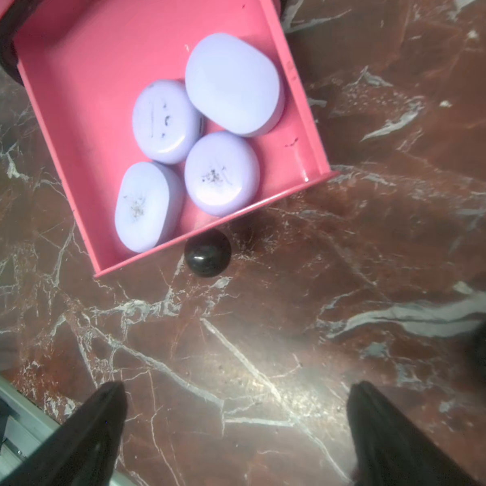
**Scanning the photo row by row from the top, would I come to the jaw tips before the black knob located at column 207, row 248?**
no

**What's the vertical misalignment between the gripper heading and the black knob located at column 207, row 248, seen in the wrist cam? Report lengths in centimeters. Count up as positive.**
+0.8

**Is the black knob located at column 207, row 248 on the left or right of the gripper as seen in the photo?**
left

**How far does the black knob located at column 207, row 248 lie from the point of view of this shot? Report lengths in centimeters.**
16.7

